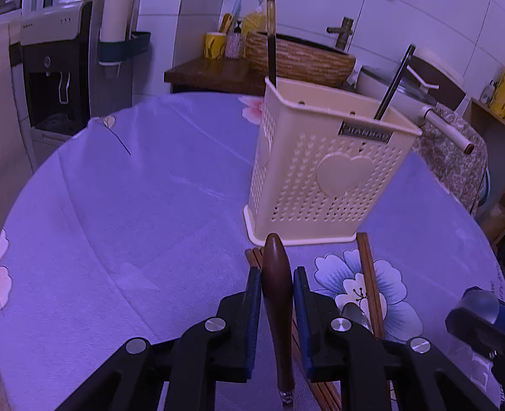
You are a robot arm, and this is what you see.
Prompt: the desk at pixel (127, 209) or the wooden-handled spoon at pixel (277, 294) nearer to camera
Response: wooden-handled spoon

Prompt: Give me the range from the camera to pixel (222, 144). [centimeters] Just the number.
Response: 40.5

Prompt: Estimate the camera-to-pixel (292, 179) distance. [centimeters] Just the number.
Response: 21.3

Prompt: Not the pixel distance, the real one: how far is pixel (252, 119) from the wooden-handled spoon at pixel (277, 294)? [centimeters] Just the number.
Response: 42.4

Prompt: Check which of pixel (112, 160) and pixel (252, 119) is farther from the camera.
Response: pixel (252, 119)

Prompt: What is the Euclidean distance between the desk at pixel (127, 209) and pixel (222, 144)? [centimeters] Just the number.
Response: 19.0

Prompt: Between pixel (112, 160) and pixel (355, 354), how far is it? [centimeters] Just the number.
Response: 36.8

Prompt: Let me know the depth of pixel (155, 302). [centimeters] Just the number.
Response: 20.2

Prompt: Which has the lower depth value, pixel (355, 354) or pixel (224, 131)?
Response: pixel (355, 354)

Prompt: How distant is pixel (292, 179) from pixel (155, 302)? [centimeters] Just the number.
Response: 15.7

